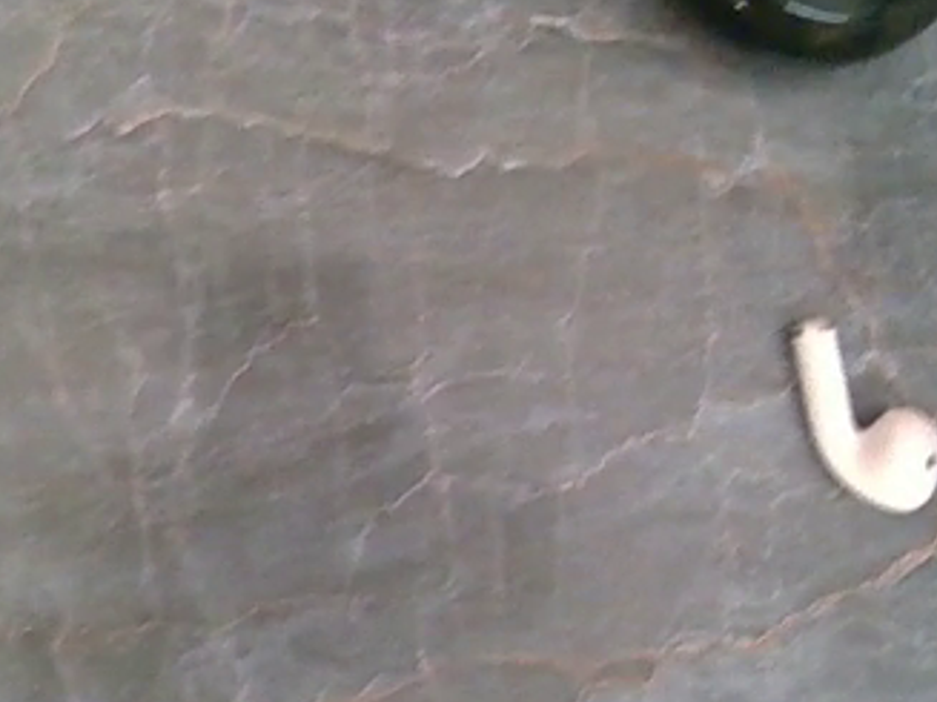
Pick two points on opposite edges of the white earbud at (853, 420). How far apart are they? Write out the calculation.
True size ≈ 2.9 cm
Edge pixels: (798, 370), (933, 494)
Size in pixels = √((933 − 798)² + (494 − 370)²) = 183 px
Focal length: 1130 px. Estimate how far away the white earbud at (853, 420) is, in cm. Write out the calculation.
Distance from the camera = focal length × true size ÷ size in pixels = 1130 × 2.9 ÷ 183 = 17.9 cm
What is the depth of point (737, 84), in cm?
17.2
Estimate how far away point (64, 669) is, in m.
0.17
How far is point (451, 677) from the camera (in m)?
0.18
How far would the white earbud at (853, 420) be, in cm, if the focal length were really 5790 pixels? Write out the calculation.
Distance from the camera = focal length × true size ÷ size in pixels = 5790 × 2.9 ÷ 183 = 91.8 cm
